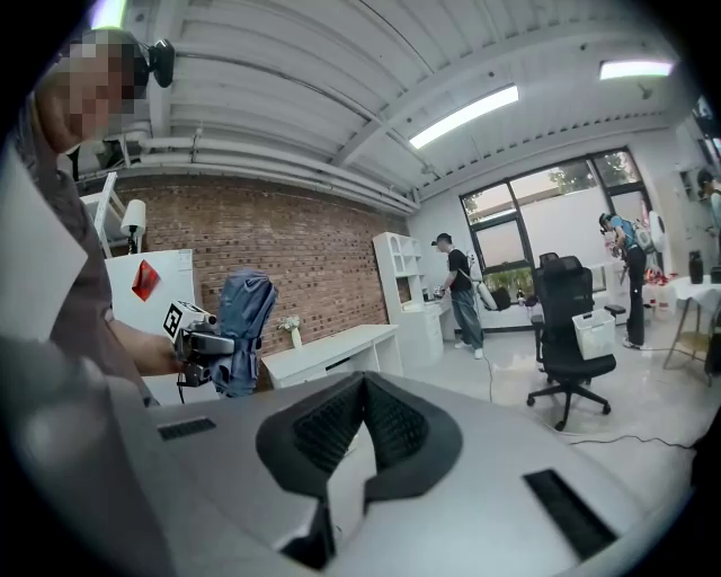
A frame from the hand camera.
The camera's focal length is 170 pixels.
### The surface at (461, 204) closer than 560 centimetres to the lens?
yes

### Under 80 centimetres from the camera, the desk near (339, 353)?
no

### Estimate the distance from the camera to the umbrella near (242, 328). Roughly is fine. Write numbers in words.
twenty-four centimetres

